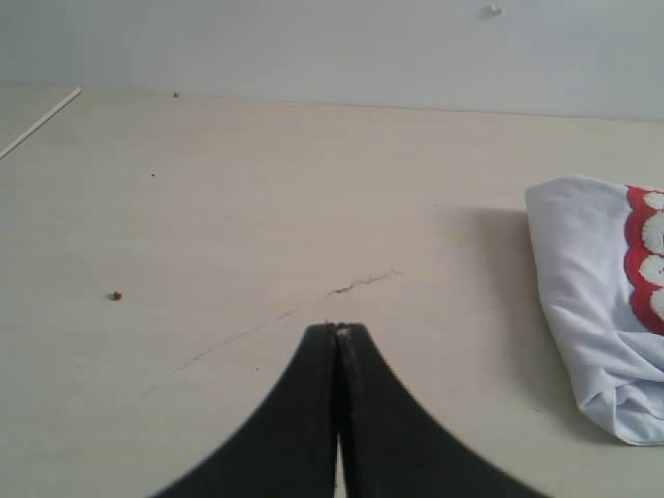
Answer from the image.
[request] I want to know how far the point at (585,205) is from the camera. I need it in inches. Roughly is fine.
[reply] 16
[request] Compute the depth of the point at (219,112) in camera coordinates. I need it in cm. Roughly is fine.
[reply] 64
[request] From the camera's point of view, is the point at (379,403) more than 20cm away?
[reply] Nope
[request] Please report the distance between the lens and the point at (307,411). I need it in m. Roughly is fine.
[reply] 0.08
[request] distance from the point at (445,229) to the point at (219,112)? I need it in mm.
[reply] 341
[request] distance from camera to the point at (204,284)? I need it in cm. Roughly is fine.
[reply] 39
